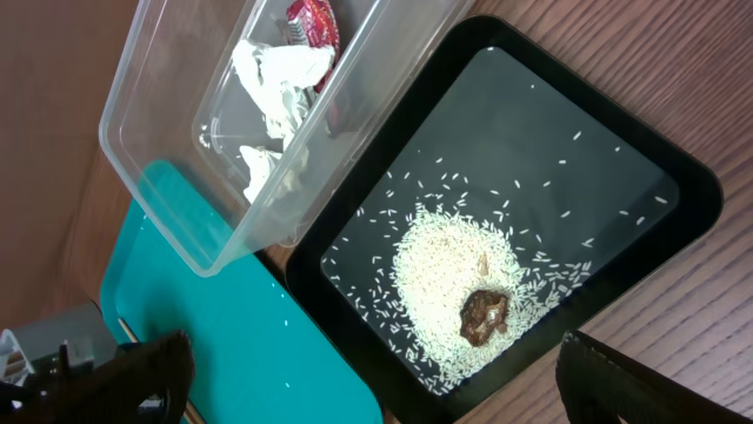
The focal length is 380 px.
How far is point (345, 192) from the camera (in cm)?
34.3
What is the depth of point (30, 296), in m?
0.657
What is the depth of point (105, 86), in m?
0.497
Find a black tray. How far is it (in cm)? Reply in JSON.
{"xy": [688, 184], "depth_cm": 22.8}
